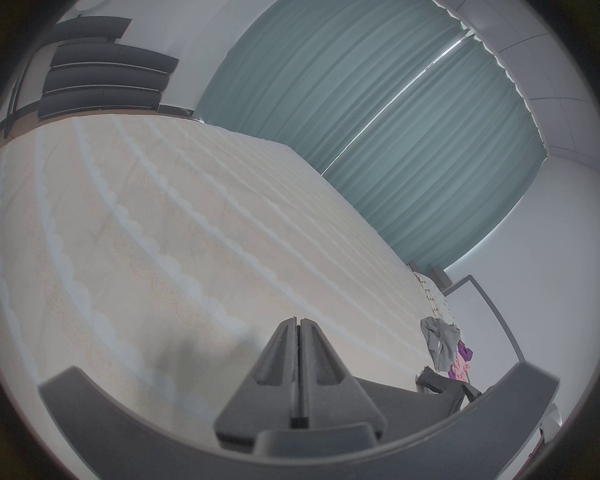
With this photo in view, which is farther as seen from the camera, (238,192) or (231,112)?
(231,112)

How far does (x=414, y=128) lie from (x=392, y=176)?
477 mm

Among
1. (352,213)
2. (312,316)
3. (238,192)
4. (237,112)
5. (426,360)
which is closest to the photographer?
(312,316)

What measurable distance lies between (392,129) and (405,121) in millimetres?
151

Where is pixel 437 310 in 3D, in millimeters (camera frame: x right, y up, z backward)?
(939, -480, -840)

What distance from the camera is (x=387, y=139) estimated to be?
110.9cm

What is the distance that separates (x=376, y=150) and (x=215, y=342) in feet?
4.999

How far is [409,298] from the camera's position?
61.3cm

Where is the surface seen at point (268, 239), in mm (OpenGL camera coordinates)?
(-48, 1, -249)

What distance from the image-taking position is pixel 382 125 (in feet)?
3.510

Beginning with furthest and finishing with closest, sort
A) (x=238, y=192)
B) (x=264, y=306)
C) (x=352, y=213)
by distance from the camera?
(x=352, y=213) → (x=238, y=192) → (x=264, y=306)

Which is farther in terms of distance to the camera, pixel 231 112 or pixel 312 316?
pixel 231 112

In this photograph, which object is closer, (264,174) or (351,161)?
(264,174)

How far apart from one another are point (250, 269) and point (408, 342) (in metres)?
0.465

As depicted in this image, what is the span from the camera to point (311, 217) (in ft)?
1.385

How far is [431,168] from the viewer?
111.4cm

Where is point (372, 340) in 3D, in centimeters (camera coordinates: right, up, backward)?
(13.7, -18.7, -25.7)

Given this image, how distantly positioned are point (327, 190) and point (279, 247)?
67.9 centimetres

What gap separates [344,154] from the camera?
123.5 centimetres

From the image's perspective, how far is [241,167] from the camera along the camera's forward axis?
35.1 centimetres

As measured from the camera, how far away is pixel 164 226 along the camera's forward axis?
144 millimetres

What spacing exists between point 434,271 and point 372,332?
1842 mm

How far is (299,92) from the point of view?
1.093m
